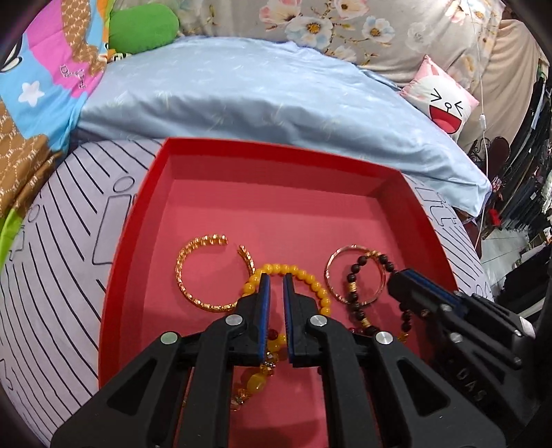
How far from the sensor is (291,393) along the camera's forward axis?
0.342 ft

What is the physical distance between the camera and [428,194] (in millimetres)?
292

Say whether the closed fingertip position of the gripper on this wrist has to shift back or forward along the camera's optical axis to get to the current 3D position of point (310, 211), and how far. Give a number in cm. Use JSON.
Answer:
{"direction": "forward", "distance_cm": 7.0}

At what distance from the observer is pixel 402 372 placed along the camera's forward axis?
0.048 m

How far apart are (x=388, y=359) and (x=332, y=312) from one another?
0.098 meters

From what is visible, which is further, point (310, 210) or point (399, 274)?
point (310, 210)

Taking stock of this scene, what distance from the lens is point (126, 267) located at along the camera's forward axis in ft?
0.323

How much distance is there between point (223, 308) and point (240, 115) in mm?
266

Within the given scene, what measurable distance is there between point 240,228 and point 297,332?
113 millimetres

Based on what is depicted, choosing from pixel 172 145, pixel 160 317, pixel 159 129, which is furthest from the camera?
pixel 159 129

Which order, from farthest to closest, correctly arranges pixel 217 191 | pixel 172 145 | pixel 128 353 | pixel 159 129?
pixel 159 129 → pixel 217 191 → pixel 172 145 → pixel 128 353

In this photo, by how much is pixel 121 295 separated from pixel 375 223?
0.231 m

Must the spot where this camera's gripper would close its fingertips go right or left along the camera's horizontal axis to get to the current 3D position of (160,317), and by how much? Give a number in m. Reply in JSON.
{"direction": "left", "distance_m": 0.077}

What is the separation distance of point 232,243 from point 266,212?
44mm

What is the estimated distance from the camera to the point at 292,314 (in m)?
0.082

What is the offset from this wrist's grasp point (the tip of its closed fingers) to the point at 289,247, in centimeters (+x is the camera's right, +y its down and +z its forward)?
(1.1, -1.5, 4.2)

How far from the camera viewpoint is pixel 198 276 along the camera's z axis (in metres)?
0.141

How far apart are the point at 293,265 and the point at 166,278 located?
9.4cm

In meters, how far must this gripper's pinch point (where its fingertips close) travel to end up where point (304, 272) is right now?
0.033

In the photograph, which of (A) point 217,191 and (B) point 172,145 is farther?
(A) point 217,191

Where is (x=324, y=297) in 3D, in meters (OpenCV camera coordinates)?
(0.036, 0.055, 0.147)

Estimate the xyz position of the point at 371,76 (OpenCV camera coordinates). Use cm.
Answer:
(47.5, -73.9, 79.6)

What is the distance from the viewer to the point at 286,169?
0.195 metres

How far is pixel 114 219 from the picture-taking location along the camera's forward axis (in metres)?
0.152

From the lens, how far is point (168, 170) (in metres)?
0.167

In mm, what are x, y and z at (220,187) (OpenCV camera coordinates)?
(-52, -34, 193)

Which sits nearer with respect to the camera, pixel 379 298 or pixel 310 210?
pixel 379 298
